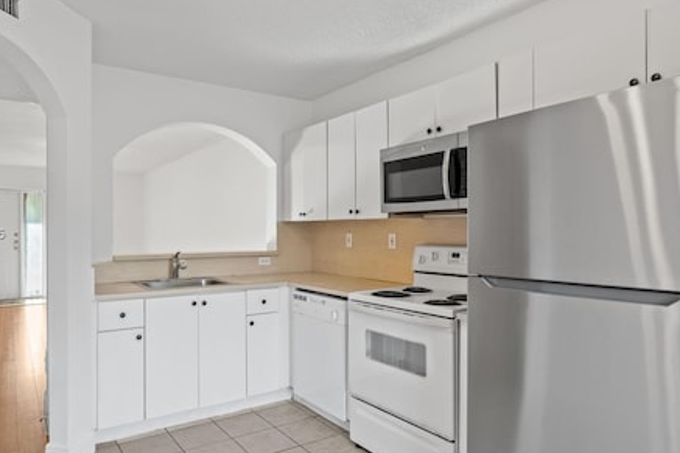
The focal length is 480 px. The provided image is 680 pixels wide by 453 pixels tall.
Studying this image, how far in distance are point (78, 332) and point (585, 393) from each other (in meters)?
2.39

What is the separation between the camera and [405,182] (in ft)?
9.50

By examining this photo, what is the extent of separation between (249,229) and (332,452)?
11.6 feet

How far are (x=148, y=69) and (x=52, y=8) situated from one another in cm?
101

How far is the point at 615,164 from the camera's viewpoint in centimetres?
147

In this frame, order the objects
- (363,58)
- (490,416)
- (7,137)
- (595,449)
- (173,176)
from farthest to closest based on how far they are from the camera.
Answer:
(173,176)
(7,137)
(363,58)
(490,416)
(595,449)

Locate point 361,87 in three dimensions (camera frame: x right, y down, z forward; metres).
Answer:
(0.16, -1.07, 3.77)

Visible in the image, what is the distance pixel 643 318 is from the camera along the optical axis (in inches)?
55.1

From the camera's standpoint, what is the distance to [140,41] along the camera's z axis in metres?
2.89

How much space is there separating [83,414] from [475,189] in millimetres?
2375

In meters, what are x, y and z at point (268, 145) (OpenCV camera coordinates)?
(-0.61, -0.68, 4.05)

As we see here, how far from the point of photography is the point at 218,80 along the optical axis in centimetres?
366

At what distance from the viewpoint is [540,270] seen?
5.36ft

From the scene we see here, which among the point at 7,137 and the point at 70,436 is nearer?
the point at 70,436

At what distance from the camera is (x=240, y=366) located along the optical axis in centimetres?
328

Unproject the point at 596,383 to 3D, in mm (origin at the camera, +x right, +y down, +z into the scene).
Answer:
(754, 466, 1484)

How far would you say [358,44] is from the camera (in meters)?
3.08

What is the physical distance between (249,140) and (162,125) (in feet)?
2.40

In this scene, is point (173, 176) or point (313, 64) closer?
point (313, 64)

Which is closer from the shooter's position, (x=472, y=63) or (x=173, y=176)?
(x=472, y=63)

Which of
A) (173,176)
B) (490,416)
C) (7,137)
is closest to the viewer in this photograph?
(490,416)

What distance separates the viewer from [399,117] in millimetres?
2996

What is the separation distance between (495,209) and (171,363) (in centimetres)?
223
